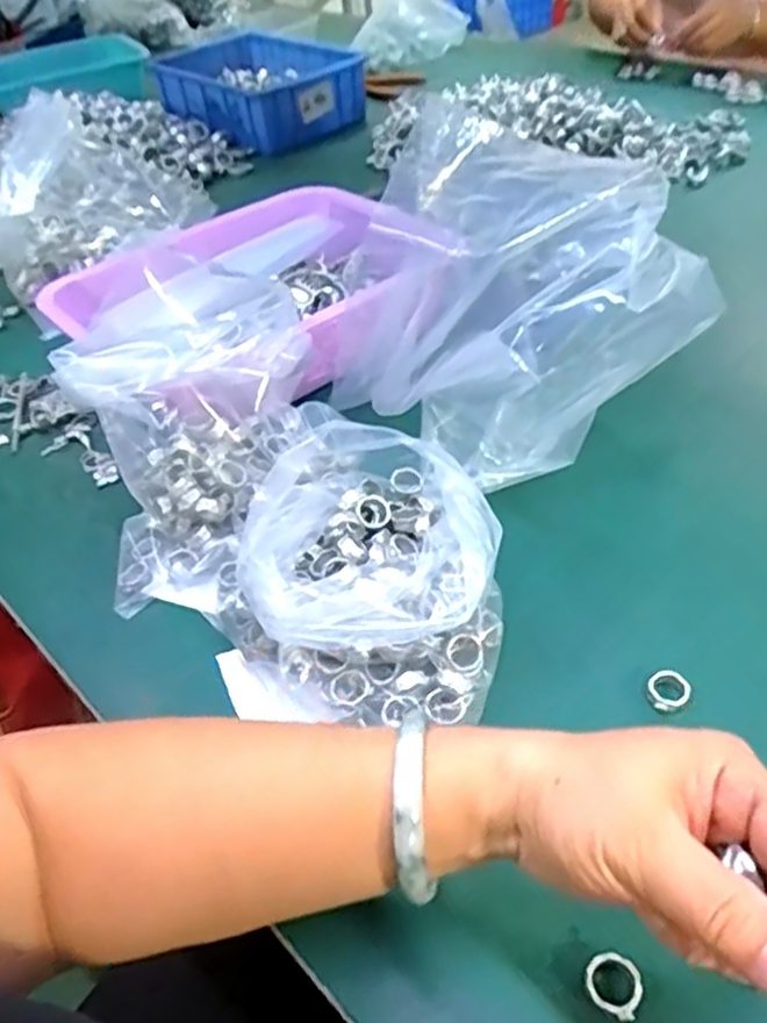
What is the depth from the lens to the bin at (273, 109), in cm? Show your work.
Edges: (153, 71), (365, 110)
Real span across the line of sight: about 33.0 cm
Apparent span = sqrt((365 - 153)^2 + (110 - 71)^2) = 216 px
Focal length: about 770 px
Depth = focal length * real span / apparent span = 770 * 33.0 / 216 = 117.6 cm
